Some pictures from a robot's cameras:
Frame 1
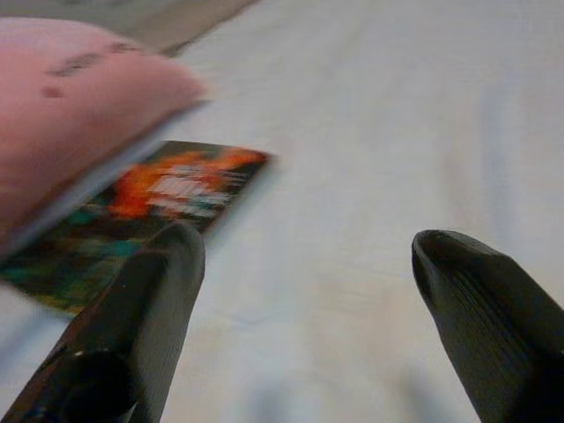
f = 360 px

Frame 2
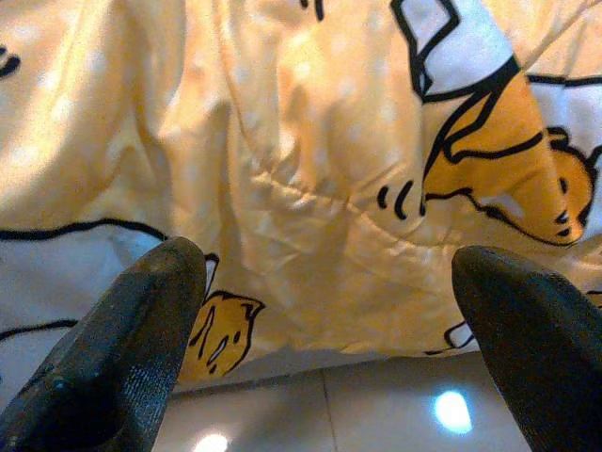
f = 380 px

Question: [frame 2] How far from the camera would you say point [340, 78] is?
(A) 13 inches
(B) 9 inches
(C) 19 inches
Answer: B

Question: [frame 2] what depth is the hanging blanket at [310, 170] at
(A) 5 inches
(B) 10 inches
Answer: B

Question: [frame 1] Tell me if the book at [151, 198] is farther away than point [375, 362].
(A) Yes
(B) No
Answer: A

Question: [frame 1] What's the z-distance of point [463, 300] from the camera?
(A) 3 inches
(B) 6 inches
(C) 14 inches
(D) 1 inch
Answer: A

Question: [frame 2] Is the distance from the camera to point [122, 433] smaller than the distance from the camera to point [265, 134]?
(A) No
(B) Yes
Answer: B

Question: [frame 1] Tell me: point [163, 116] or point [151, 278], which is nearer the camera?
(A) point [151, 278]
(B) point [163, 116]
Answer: A

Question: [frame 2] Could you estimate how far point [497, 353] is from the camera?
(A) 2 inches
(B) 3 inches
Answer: B

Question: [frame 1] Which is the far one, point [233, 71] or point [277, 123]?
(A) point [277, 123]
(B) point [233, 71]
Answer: B

